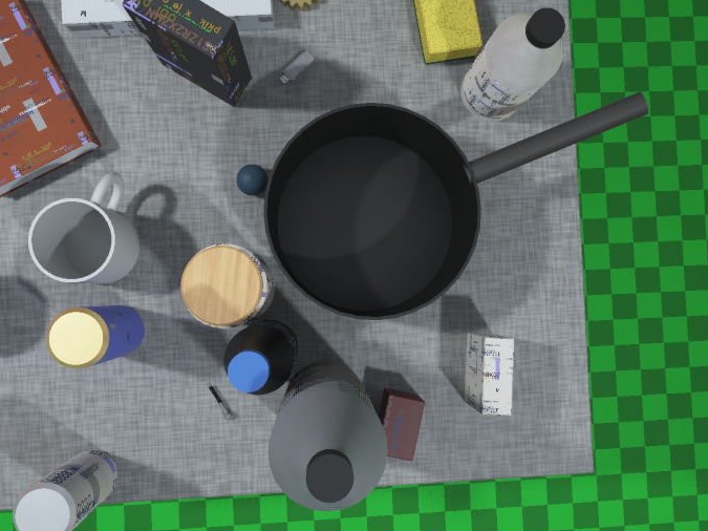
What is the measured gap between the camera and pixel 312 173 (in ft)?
2.48

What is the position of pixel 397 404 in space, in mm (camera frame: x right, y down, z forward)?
(43, 139, 704)

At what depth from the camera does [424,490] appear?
139.3cm

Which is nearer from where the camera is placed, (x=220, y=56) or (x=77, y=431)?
(x=220, y=56)

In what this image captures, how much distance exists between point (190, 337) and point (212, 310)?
0.15 metres

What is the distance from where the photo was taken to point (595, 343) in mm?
1423

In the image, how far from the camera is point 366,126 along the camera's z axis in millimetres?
722

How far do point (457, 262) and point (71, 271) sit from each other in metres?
0.39

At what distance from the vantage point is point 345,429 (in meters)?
0.49

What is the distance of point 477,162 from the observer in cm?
65.5

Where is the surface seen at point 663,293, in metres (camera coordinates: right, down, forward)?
(0.633, 0.057, 1.434)

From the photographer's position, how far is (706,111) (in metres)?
1.45

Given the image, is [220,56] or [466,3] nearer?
[220,56]

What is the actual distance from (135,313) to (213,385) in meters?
0.11

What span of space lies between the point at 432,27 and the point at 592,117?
0.20 metres

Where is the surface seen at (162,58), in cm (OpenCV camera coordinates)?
(-19.5, -21.1, 72.4)

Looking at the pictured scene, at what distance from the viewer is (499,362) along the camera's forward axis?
0.68 m

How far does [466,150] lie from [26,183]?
1.531 ft

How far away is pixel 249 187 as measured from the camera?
728mm

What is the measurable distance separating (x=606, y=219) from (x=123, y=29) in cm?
103.7
